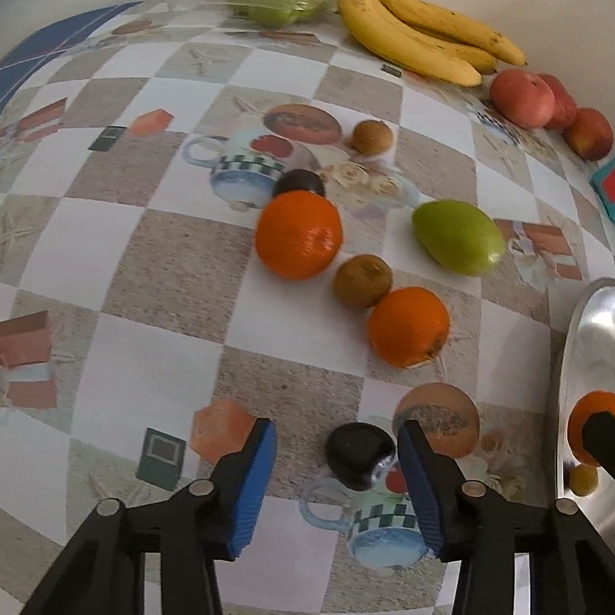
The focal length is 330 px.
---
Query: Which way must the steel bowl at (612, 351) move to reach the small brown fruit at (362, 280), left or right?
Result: left
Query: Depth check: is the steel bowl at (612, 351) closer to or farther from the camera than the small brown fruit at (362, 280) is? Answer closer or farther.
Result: farther
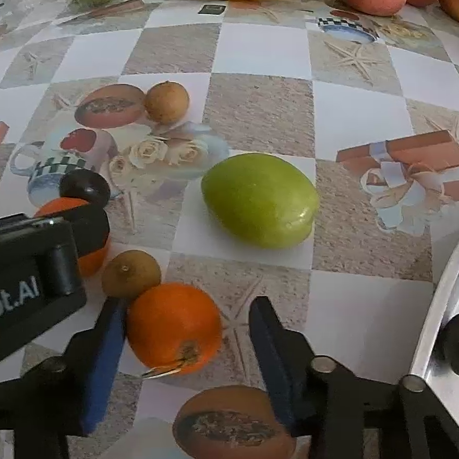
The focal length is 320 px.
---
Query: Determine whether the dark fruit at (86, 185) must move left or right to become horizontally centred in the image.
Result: right
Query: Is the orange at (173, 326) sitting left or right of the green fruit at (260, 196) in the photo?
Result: left
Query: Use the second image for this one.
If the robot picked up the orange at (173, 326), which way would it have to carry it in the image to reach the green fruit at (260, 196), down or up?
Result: up
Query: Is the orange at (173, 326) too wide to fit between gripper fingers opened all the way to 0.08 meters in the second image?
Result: no
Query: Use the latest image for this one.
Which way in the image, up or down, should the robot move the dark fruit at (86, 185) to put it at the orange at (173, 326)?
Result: down
